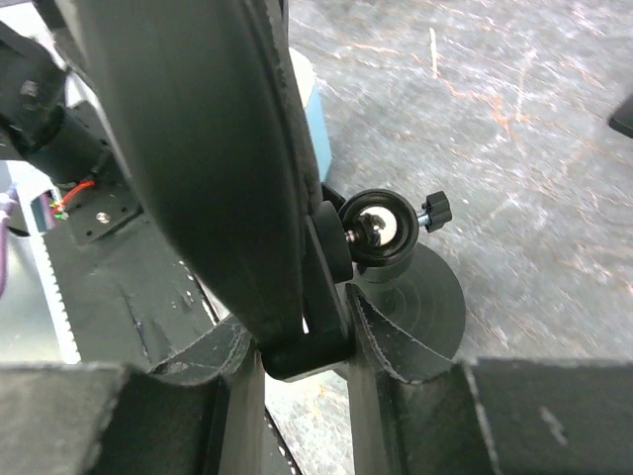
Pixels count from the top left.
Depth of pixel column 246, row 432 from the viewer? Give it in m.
0.07 meters
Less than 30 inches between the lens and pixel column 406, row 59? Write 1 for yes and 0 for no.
1
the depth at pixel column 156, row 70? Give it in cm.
5 centimeters
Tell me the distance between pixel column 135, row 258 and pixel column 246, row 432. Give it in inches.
13 inches
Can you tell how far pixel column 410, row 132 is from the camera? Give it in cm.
35 centimeters
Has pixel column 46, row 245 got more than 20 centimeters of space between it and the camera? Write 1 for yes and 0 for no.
1
